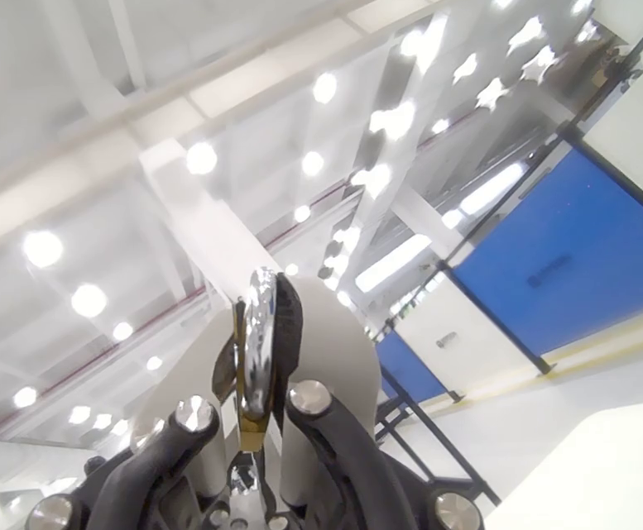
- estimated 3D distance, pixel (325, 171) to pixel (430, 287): 7.3 ft
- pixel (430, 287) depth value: 12.0 ft
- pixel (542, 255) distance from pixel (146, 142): 9.5 ft
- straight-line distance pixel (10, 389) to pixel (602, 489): 18.2 ft
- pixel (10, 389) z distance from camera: 13.4 ft
